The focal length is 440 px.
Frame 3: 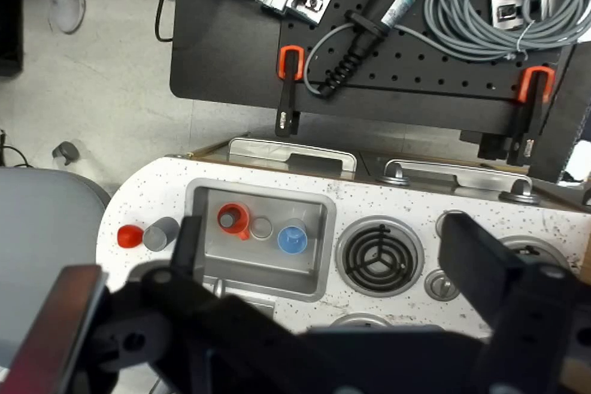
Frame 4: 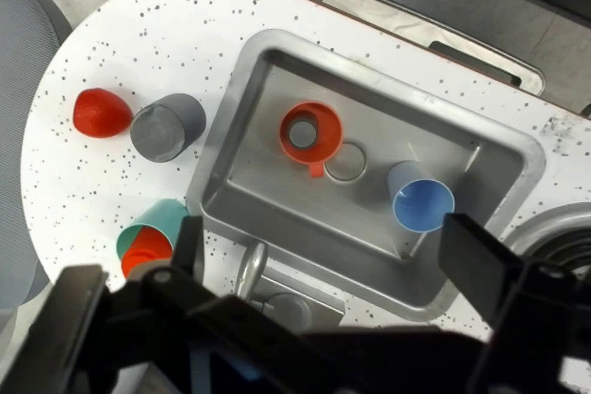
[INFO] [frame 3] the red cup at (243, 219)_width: 5.6 cm
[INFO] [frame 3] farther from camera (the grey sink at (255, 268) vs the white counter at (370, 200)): The grey sink
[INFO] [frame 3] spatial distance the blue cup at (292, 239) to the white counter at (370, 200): 13.8 cm
